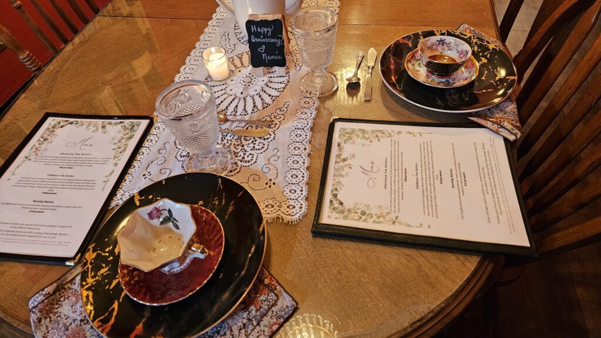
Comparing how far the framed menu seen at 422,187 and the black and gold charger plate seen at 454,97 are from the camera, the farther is the black and gold charger plate.
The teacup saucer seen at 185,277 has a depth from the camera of 0.521 m.
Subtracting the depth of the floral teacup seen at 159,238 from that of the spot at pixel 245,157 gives 0.114 m.
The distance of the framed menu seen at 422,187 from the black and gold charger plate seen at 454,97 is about 0.194 m.
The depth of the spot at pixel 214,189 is 0.611 m.
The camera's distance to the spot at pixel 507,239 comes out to 0.527 m.
